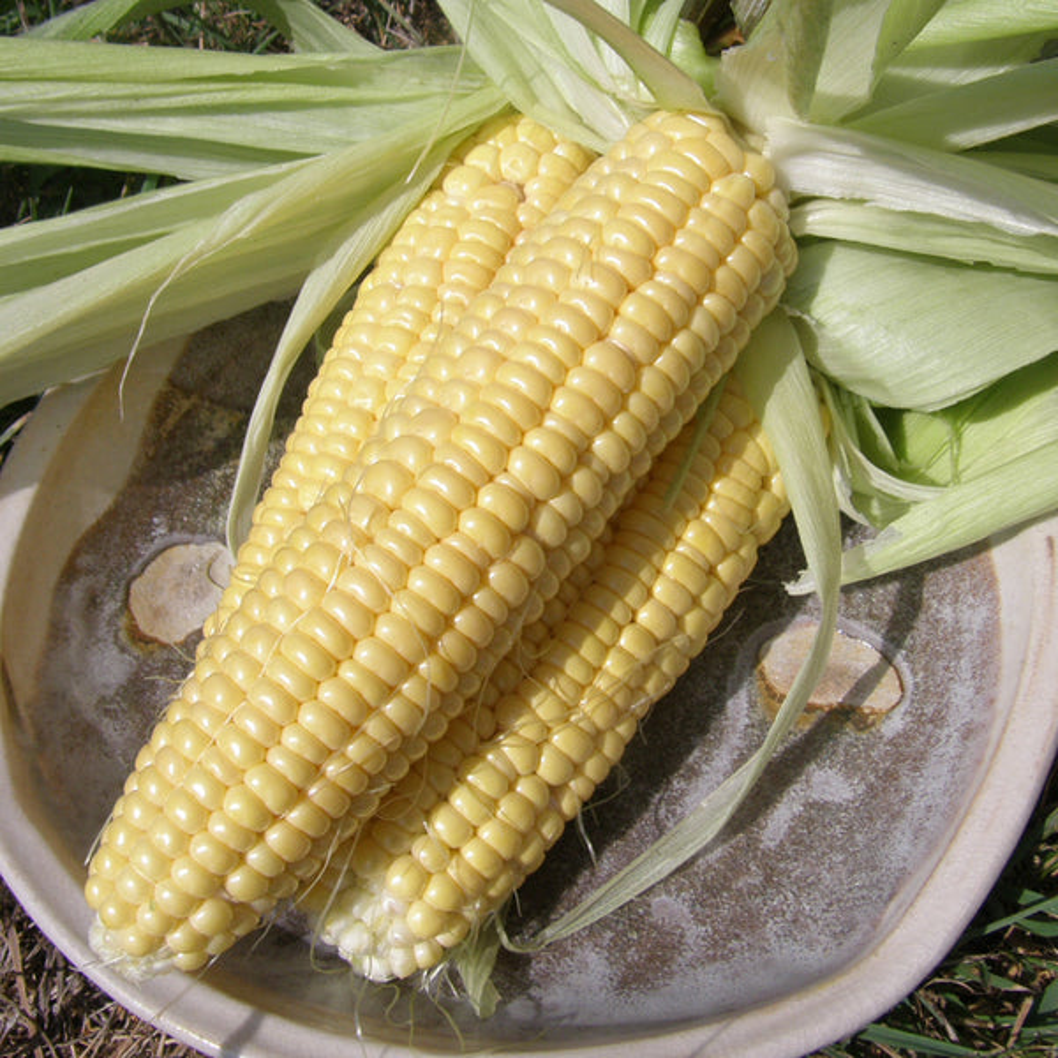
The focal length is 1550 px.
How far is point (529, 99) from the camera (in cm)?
32.1
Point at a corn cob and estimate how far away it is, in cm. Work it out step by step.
Location: (439, 538)
Opposite edges: (115, 954), (743, 150)
Span in pixels = sqrt((743 - 115)^2 + (954 - 150)^2) = 1020 px
Actual span: about 18.5 cm
Depth = focal length * actual span / span in pixels = 1550 * 18.5 / 1020 = 28.1 cm
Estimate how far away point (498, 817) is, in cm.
30.7
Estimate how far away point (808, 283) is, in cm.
31.8
